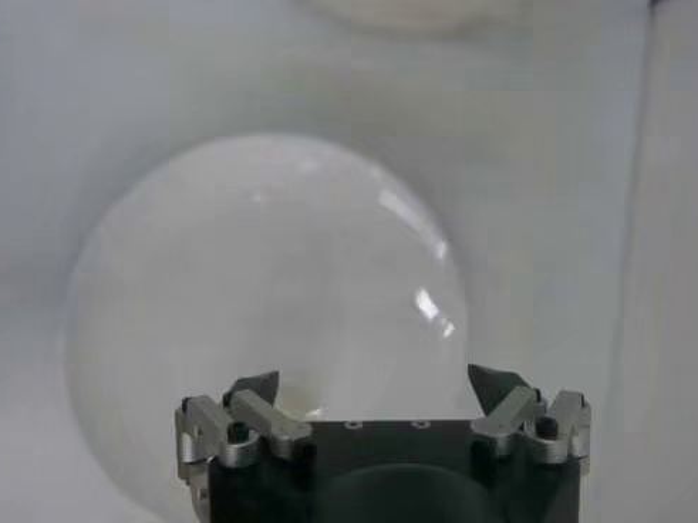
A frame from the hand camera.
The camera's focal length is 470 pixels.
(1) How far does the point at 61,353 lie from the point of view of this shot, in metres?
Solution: 0.336 metres
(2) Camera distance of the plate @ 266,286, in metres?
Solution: 0.377 metres
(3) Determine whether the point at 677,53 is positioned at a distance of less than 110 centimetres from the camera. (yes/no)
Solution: yes
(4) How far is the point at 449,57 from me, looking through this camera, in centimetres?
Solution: 42.5 centimetres
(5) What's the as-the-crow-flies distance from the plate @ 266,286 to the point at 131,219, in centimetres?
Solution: 11.1 centimetres
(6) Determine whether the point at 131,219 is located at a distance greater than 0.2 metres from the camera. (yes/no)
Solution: yes
